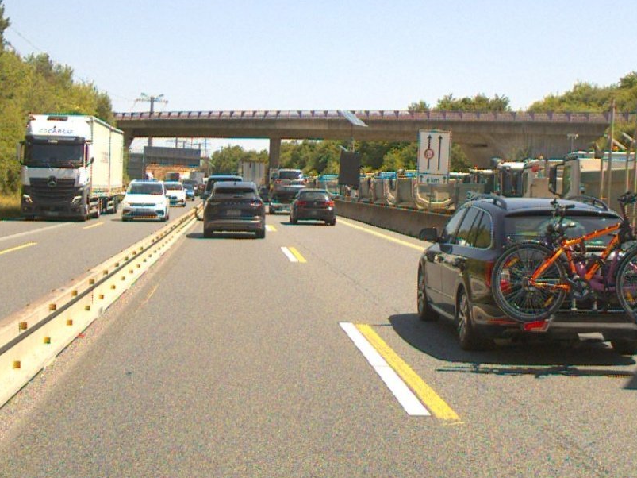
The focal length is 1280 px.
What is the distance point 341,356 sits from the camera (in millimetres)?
11798

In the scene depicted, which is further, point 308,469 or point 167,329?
point 167,329

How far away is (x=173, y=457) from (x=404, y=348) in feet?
17.3

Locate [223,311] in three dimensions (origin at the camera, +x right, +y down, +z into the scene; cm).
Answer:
(-116, 84, 1559)

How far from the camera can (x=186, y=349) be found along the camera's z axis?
39.4 feet

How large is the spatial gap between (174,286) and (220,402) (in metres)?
10.4

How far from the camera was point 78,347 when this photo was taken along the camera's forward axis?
11934mm

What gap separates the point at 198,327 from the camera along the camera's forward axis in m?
13.9

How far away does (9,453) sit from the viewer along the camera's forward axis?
7299mm

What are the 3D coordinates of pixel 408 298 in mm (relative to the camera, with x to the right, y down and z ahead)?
(1278, 790, 18244)

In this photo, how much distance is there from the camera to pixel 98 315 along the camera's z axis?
14.2 meters

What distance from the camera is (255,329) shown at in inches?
544

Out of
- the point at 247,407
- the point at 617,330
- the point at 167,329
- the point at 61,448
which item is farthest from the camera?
the point at 167,329

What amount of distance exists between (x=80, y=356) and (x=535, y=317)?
13.1 feet

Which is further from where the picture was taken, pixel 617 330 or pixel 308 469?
pixel 617 330

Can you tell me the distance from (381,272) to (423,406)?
563 inches

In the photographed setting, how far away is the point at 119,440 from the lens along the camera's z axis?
7757mm

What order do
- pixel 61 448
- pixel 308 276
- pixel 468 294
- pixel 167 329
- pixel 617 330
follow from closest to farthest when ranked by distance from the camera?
pixel 61 448 → pixel 617 330 → pixel 468 294 → pixel 167 329 → pixel 308 276

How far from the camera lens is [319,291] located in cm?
1890

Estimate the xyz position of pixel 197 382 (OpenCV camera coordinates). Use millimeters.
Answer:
(-946, 1066, 10030)

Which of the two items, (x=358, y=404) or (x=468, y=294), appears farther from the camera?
(x=468, y=294)

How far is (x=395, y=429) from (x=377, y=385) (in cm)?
191

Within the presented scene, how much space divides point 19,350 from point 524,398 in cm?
378
